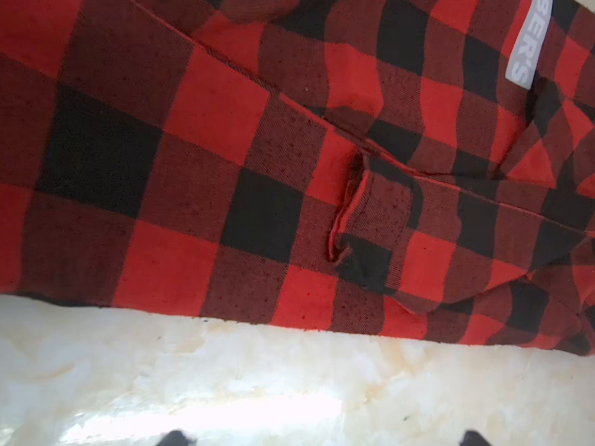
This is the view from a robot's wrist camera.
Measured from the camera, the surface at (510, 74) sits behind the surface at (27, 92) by 138 millimeters.
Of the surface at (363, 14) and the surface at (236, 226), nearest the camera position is the surface at (236, 226).
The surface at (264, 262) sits 184 millimeters from the camera.
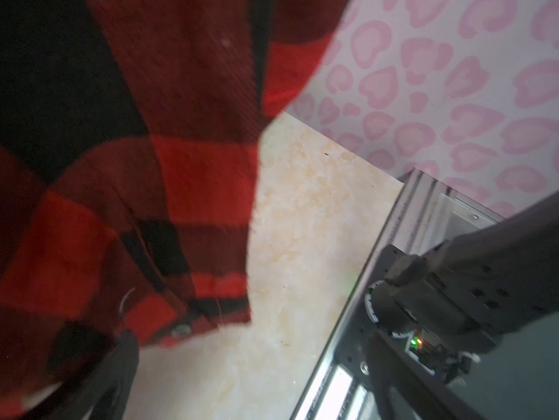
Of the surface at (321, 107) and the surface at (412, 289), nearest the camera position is the surface at (412, 289).
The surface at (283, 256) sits 371 millimeters from the camera.
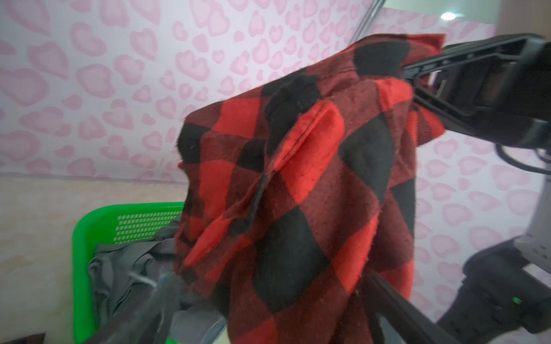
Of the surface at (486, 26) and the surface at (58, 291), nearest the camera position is the surface at (58, 291).
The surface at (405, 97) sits 112 millimeters from the camera.
